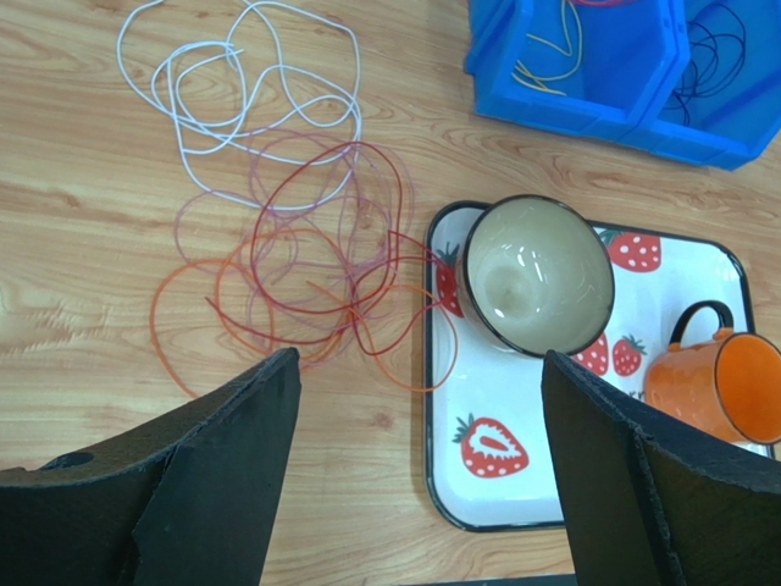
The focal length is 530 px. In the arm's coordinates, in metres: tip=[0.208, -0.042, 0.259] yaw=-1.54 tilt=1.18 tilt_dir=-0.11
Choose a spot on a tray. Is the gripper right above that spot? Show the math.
Tray: at (493, 495)
Spot straight below the gripper: (308, 413)
Gap right in the picture ~ 0.147 m
Gap up in the picture ~ -0.060 m
Picture right, in the arm's axes = (cos(yaw), sin(yaw)) = (cos(-1.54), sin(-1.54)) = (0.031, -1.000)
Picture up, in the arm's axes = (-sin(yaw), cos(yaw)) = (1.000, 0.031)
Move = gap right * picture right + gap up * picture up = 0.147 * (0.031, -1.000) + (-0.060) * (1.000, 0.031) = (-0.055, -0.149) m
New position = tip + move = (0.208, -0.042) + (-0.055, -0.149) = (0.153, -0.191) m
Distance to move = sqrt((-0.055)**2 + (-0.149)**2) = 0.159 m
Lined up (within 0.02 m)? 0.159 >= 0.02, so no
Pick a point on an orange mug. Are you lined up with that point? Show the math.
Orange mug: at (699, 390)
Spot straight below the gripper: (308, 413)
Gap right in the picture ~ 0.300 m
Gap up in the picture ~ 0.022 m
Picture right, in the arm's axes = (cos(yaw), sin(yaw)) = (cos(-1.54), sin(-1.54)) = (0.031, -1.000)
Picture up, in the arm's axes = (-sin(yaw), cos(yaw)) = (1.000, 0.031)
Move = gap right * picture right + gap up * picture up = 0.300 * (0.031, -1.000) + 0.022 * (1.000, 0.031) = (0.031, -0.299) m
New position = tip + move = (0.208, -0.042) + (0.031, -0.299) = (0.239, -0.341) m
Distance to move = sqrt(0.031**2 + (-0.299)**2) = 0.301 m
Lined up (within 0.02 m)? 0.301 >= 0.02, so no
